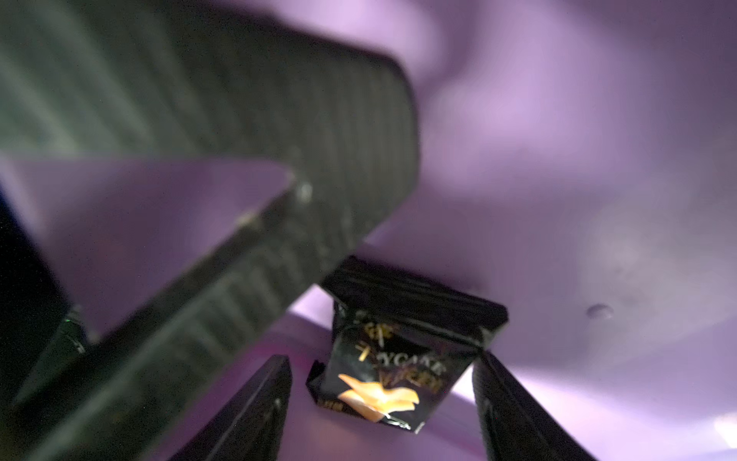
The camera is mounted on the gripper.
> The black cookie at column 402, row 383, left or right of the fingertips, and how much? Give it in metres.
right by 0.007
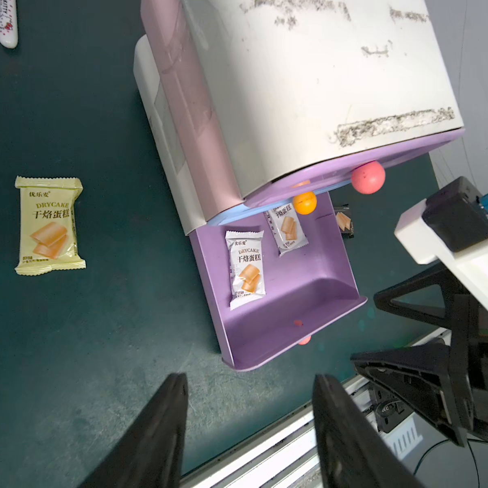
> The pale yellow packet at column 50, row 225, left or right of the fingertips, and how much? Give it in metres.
left by 0.190
